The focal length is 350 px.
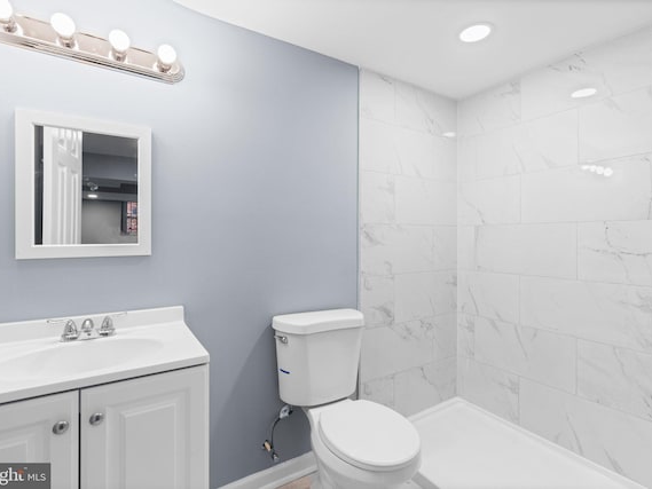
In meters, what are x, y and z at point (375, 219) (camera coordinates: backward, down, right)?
(-2.13, -0.15, 0.30)

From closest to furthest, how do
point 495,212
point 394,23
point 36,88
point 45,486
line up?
point 45,486 → point 36,88 → point 394,23 → point 495,212

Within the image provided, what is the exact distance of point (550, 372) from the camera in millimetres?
1991

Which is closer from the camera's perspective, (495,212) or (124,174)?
(124,174)

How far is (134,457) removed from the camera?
3.45ft

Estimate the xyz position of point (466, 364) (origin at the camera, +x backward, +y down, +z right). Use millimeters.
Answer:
(-2480, 860, 1010)

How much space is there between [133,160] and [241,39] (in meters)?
0.78

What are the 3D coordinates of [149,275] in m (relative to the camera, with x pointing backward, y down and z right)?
(-1.52, 0.13, -0.75)

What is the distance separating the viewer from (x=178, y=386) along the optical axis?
3.64 feet

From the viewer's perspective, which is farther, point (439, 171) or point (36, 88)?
point (439, 171)

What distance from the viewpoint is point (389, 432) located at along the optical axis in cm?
141

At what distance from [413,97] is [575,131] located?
96 centimetres

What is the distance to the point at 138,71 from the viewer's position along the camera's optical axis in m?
1.45

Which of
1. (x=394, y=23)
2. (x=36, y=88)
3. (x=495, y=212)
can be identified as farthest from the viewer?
(x=495, y=212)

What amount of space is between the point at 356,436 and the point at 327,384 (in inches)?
14.6

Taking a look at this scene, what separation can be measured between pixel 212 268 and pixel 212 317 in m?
0.23

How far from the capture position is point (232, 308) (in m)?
1.69

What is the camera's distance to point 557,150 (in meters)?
1.95

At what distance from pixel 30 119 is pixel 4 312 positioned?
2.29ft

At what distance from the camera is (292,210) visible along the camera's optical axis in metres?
1.85

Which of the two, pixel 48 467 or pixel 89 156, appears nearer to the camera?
pixel 48 467

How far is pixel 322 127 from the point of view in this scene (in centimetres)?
194

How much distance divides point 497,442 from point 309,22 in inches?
99.7
